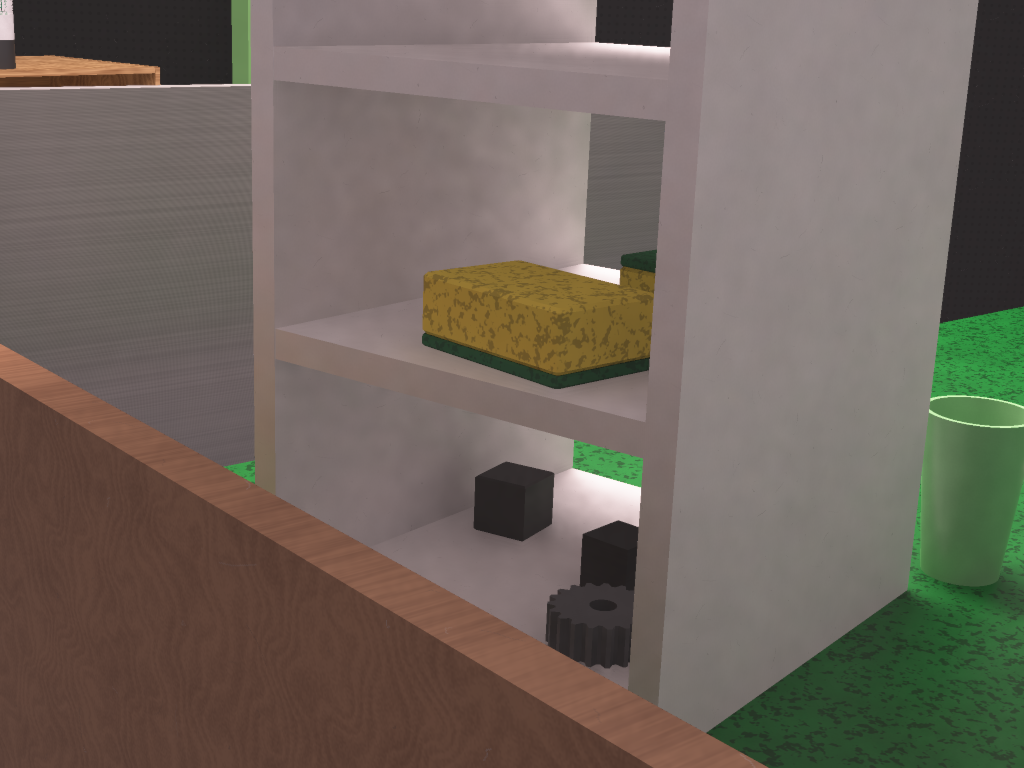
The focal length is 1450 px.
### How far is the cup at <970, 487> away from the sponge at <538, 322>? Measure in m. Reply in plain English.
Approximately 0.32 meters.

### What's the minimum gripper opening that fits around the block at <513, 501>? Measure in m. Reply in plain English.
Maybe 0.05 meters.

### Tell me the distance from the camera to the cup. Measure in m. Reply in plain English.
The depth is 0.83 meters.

